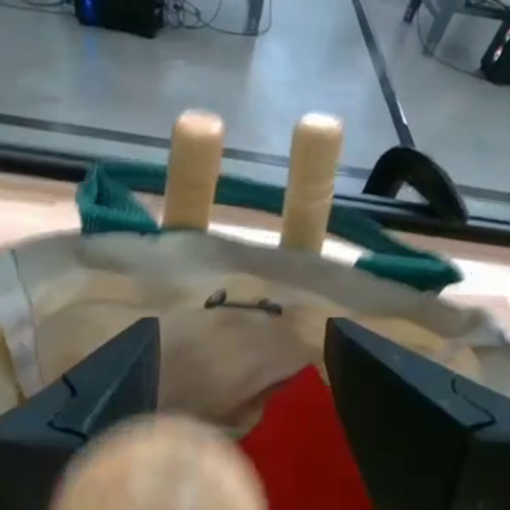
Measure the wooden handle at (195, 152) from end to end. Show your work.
Actual size ≈ 3.9 cm
Edges: (188, 226), (199, 111)
Apparent size = √((199 − 188)² + (226 − 111)²) = 116 px
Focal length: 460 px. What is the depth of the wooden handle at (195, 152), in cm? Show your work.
Distance from the camera = focal length × actual size ÷ apparent size = 460 × 3.9 ÷ 116 = 15.5 cm
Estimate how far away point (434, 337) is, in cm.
16.2
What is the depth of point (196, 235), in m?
0.16
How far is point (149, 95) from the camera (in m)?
2.16
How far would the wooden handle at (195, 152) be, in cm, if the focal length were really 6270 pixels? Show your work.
Distance from the camera = focal length × actual size ÷ apparent size = 6270 × 3.9 ÷ 116 = 210.8 cm
